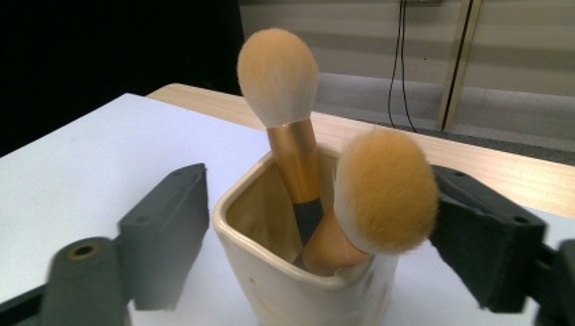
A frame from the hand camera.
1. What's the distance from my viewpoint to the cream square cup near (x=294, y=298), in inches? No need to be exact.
5 in.
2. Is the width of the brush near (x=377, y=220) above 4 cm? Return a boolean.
False
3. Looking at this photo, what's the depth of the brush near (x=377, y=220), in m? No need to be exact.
0.08 m.
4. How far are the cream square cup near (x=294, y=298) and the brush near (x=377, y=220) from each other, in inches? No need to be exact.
3 in.
